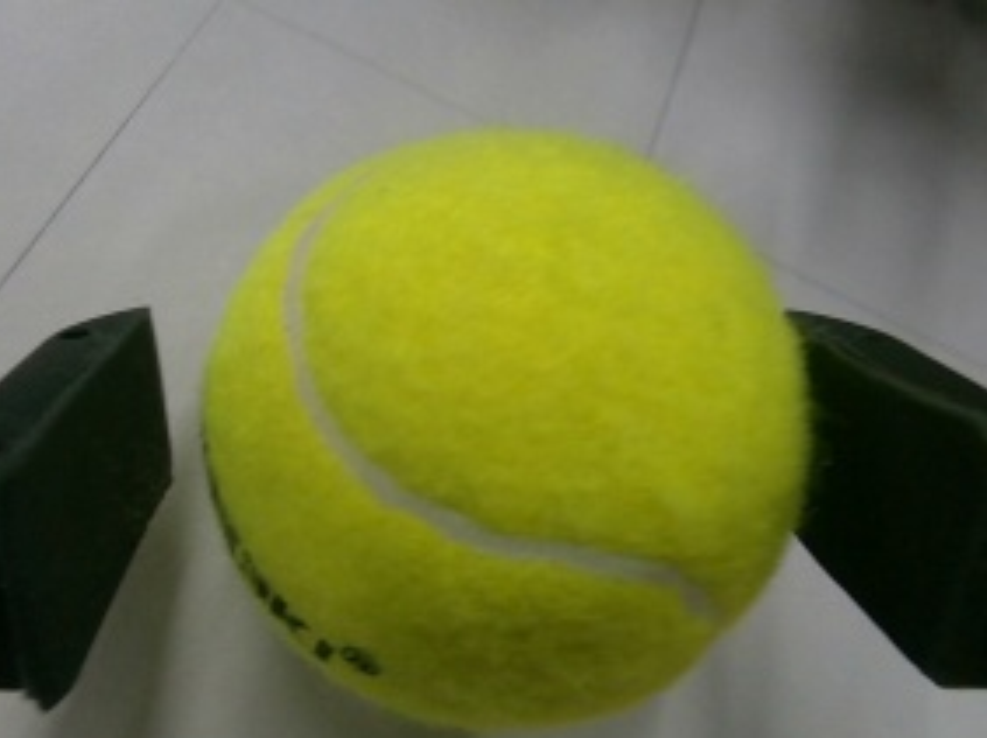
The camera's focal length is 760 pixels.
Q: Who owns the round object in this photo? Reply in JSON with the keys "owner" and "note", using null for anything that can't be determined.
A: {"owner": null, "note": "The photo doesn't show who owns it."}
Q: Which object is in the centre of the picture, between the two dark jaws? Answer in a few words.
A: A yellow tennis ball
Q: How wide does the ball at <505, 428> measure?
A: Approx. 54mm.
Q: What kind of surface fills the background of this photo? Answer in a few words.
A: A pale, tiled-looking floor
